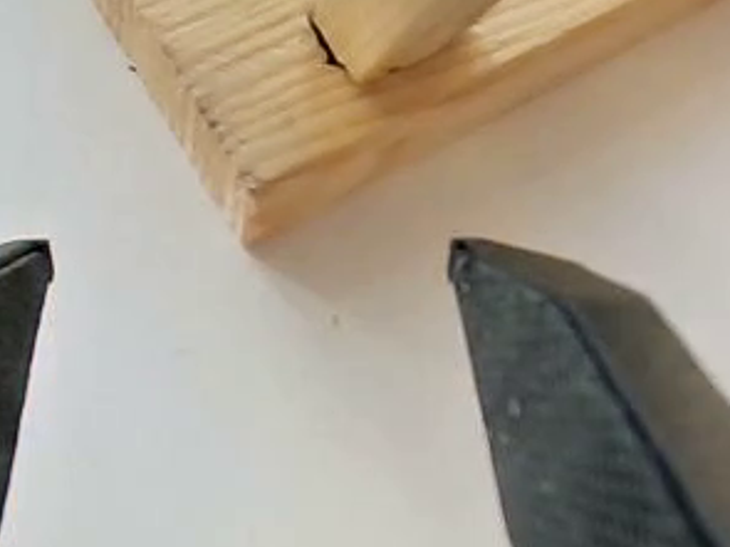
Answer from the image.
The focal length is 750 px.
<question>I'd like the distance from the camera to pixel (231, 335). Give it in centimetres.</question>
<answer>About 15.4 centimetres</answer>
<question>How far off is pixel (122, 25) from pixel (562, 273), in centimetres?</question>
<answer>About 12.1 centimetres</answer>
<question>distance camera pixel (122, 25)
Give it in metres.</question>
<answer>About 0.160 metres</answer>
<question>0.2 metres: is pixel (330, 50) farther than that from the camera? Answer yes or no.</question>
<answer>No</answer>
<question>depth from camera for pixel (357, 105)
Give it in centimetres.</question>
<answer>About 14.8 centimetres</answer>
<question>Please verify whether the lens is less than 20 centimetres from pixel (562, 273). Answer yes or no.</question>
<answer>Yes</answer>
